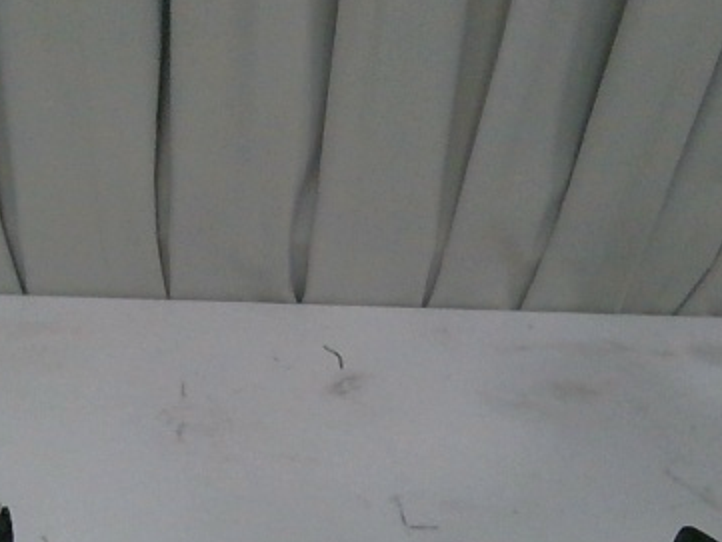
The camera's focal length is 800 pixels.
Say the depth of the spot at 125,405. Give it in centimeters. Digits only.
54.2

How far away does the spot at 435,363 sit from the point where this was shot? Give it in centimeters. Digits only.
63.7

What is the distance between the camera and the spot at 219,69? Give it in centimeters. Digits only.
57.0

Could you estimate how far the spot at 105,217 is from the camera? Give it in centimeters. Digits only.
62.3

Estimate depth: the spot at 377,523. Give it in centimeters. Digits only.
46.5

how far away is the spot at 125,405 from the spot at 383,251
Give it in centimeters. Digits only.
25.1

